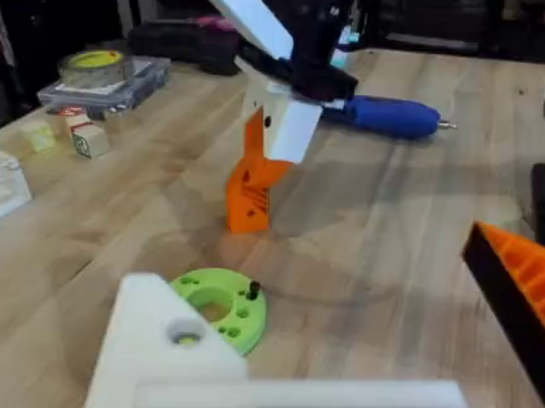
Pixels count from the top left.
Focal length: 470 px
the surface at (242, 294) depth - 374 millimeters.
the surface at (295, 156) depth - 391 millimeters.
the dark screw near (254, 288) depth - 368 millimeters.
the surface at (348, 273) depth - 418 millimeters.
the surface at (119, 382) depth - 88 millimeters.
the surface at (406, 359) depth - 345 millimeters.
